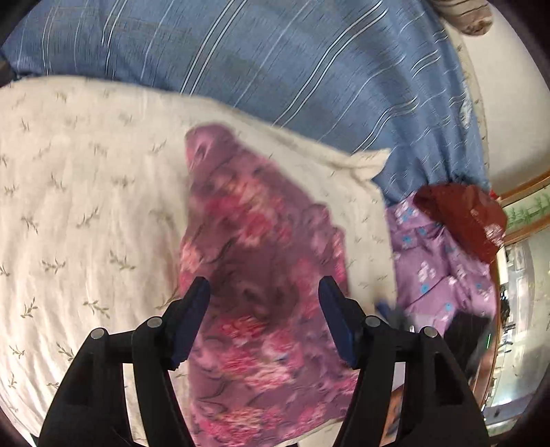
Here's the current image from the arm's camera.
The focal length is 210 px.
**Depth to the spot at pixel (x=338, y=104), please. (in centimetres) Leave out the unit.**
29.8

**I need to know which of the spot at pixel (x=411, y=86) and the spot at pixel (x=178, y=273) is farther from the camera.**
spot at pixel (x=411, y=86)

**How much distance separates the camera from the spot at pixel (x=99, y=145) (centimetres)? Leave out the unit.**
14.2

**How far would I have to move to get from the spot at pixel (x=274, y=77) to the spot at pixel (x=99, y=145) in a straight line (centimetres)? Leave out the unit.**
25.0

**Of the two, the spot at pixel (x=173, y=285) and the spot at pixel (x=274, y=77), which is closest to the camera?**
spot at pixel (x=173, y=285)

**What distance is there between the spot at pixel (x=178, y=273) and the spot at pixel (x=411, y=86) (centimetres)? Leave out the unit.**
45.4

